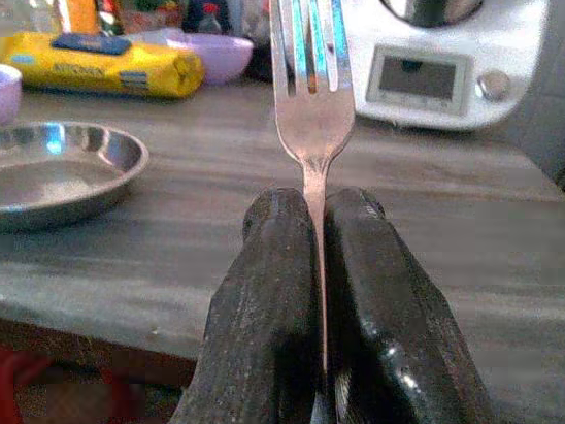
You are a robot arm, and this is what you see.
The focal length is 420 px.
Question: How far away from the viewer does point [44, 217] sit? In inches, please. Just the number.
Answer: 10.3

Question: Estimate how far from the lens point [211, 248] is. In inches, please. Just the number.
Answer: 10.7

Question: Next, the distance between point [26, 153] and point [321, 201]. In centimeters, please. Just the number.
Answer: 32.5

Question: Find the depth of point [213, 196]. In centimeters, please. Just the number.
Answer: 33.2

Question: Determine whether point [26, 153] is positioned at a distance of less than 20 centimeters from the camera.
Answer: no

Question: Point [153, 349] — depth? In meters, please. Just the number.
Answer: 0.215

